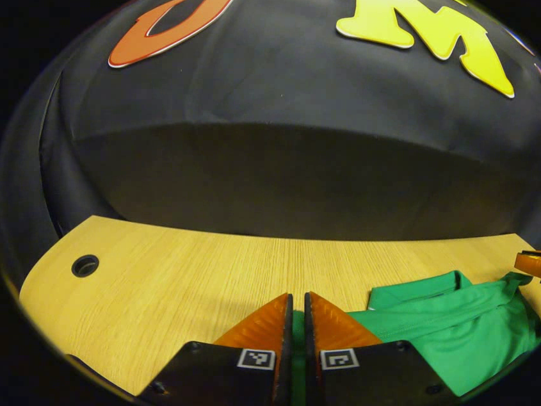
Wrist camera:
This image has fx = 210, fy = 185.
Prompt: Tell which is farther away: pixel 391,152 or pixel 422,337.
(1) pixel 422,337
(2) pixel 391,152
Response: (2) pixel 391,152

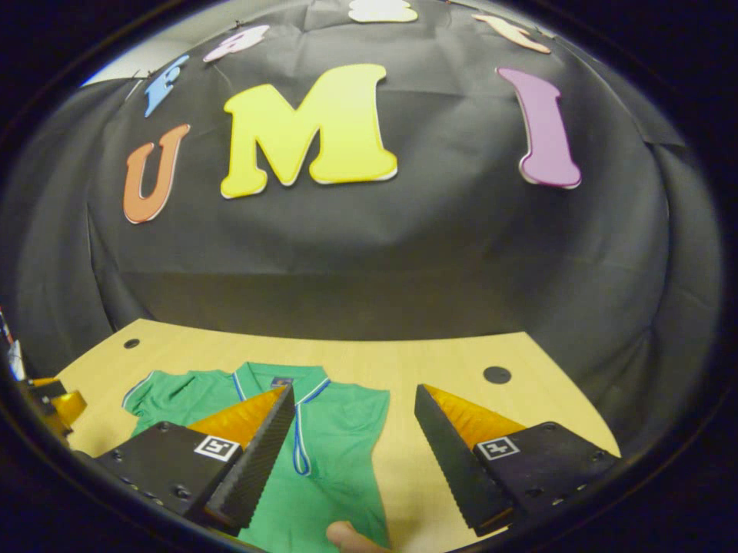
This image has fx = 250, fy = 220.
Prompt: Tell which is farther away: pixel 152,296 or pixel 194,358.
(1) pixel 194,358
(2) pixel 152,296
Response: (2) pixel 152,296

